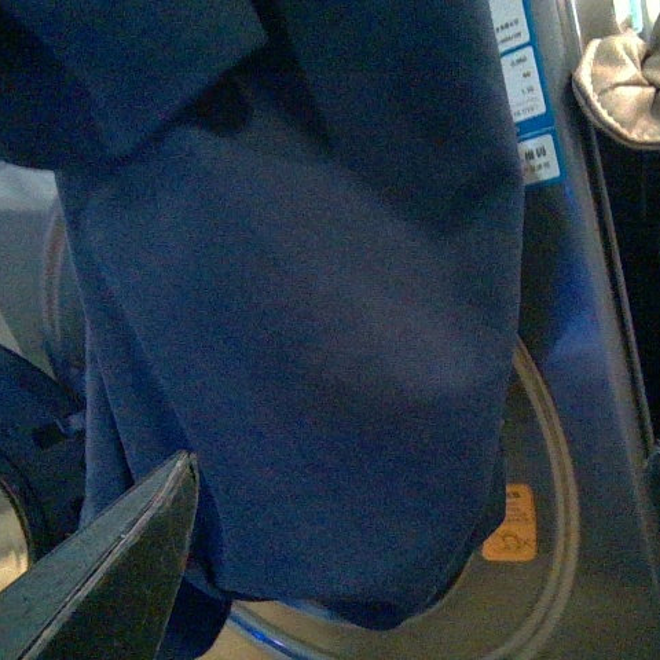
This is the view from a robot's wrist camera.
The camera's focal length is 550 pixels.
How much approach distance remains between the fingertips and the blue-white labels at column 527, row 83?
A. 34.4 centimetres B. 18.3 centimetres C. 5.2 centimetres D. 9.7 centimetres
B
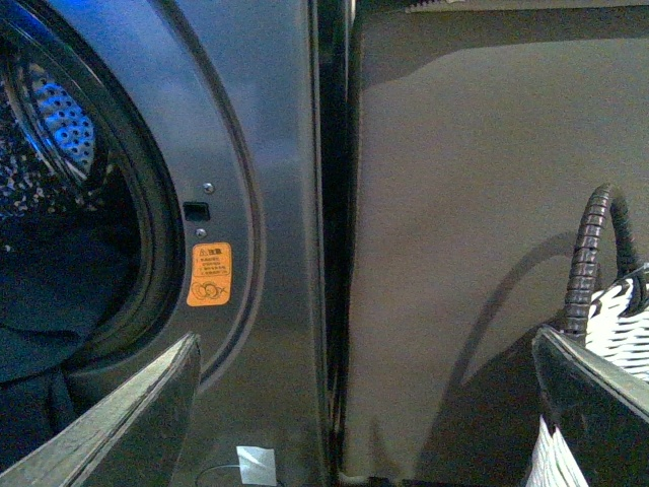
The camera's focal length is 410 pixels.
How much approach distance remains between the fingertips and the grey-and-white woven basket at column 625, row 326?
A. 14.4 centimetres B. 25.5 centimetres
A
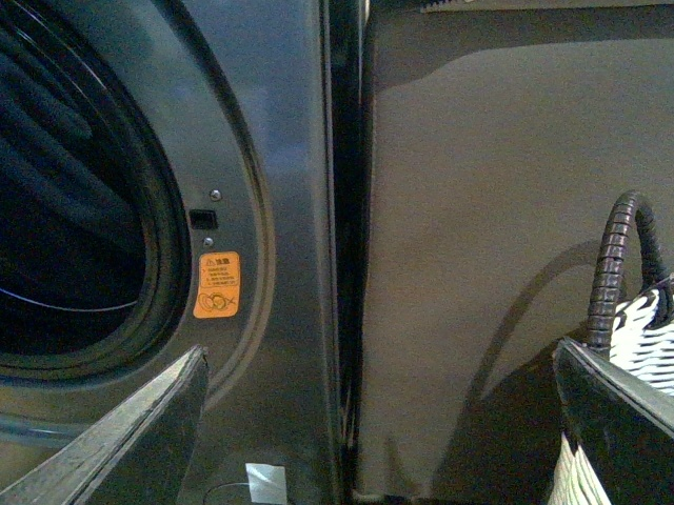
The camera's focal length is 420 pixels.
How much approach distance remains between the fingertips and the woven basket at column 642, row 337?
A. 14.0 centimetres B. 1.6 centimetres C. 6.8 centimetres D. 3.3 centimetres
A
